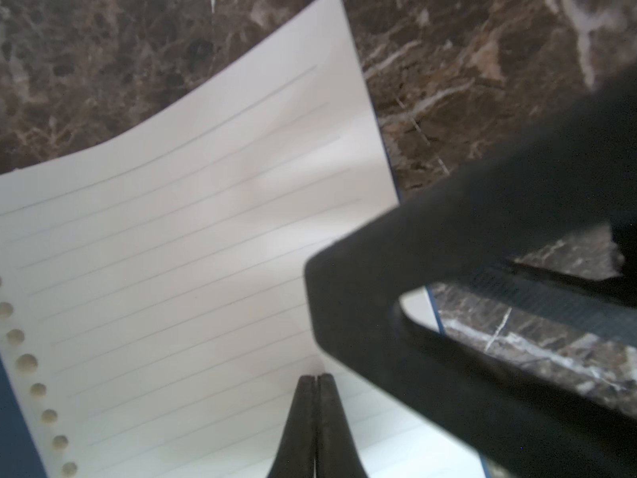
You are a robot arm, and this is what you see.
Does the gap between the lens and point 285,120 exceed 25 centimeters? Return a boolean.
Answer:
false
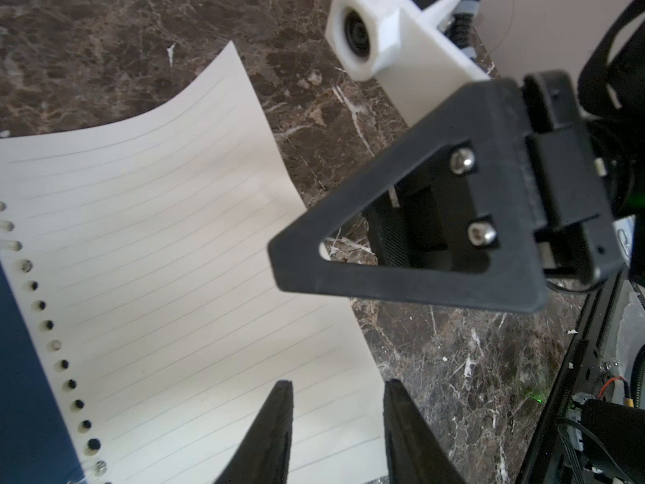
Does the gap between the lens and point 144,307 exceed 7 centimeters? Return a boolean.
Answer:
true
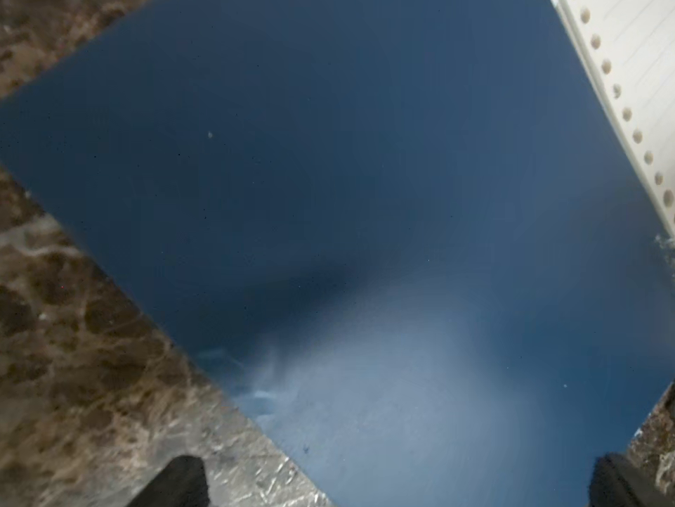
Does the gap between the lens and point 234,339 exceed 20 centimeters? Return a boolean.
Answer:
false
